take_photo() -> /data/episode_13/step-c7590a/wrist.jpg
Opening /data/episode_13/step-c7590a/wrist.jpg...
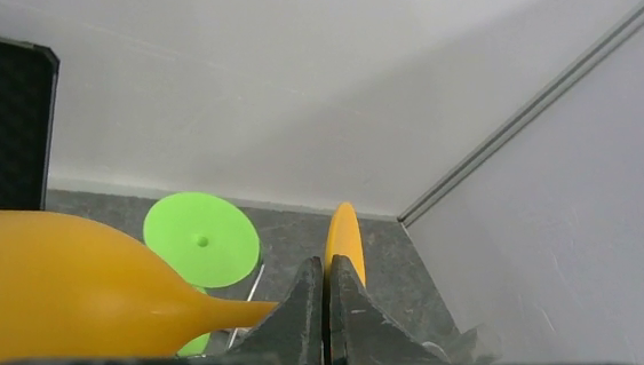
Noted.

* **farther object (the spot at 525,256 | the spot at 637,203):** the spot at 525,256
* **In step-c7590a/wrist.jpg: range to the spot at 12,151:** 536 mm
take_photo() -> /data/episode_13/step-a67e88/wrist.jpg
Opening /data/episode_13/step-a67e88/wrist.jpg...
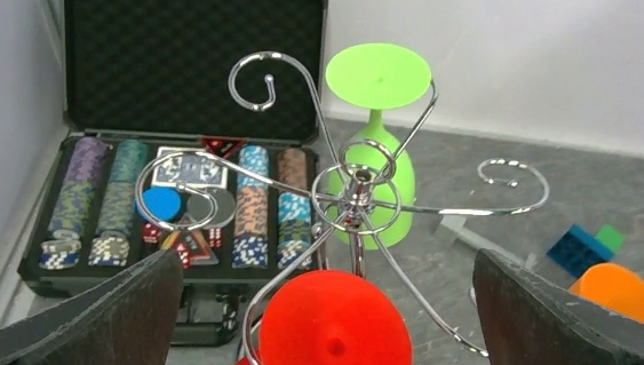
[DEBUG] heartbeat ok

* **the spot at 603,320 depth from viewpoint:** 90 mm
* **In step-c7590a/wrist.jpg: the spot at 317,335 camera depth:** 90 mm
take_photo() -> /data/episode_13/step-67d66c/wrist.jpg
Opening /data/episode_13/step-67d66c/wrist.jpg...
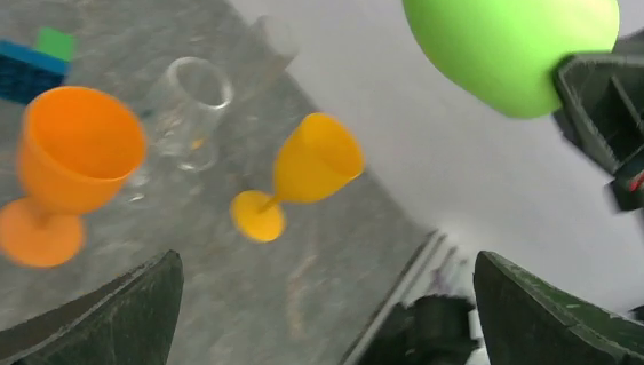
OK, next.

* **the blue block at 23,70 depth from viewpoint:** 502 mm
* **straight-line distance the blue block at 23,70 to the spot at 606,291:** 846 mm
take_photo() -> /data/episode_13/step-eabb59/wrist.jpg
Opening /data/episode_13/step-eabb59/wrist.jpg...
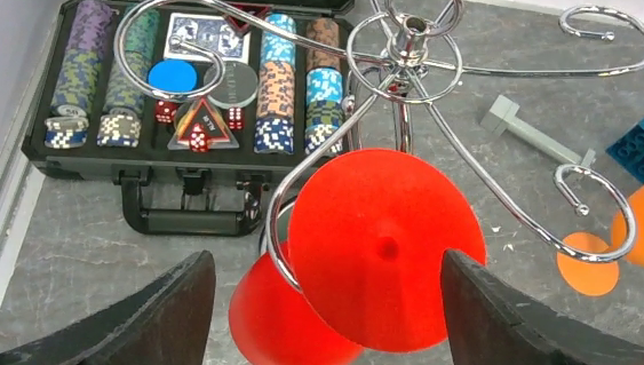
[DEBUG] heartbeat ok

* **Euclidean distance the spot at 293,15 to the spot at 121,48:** 199 mm
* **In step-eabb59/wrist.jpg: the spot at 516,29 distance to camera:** 696 mm
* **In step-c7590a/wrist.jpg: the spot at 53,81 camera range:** 542 mm
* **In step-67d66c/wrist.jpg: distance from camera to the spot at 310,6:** 832 mm
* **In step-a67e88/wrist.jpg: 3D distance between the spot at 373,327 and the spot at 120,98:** 548 mm
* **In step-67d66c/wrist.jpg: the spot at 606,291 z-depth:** 767 mm
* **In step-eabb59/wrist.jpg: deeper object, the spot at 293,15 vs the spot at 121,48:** the spot at 293,15
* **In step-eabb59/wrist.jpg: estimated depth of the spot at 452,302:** 133 mm
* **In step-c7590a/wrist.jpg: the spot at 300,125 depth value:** 814 mm
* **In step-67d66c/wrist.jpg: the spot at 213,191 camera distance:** 627 mm
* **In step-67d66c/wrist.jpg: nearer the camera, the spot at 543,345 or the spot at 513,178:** the spot at 543,345
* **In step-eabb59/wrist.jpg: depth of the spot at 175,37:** 548 mm
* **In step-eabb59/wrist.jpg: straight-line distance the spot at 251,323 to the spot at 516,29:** 602 mm
